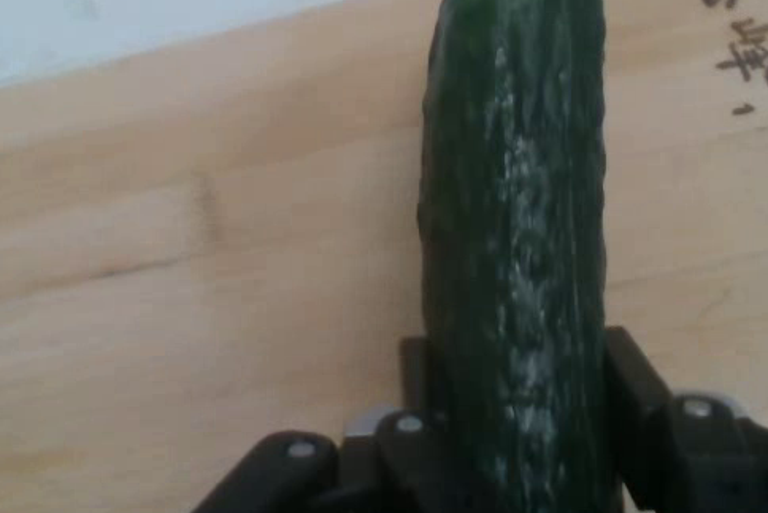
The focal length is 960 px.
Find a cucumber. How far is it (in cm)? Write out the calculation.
Location: (510, 212)
Edges: (417, 210), (601, 204)
Apparent size = √((601 - 417)² + (210 - 204)²) = 184 px
Physical size ≈ 3.5 cm
Depth = focal length · physical size / apparent size = 960 · 3.5 / 184 = 18.3 cm
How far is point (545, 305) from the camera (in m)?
0.166
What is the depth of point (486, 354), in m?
0.166
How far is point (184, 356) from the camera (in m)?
0.272
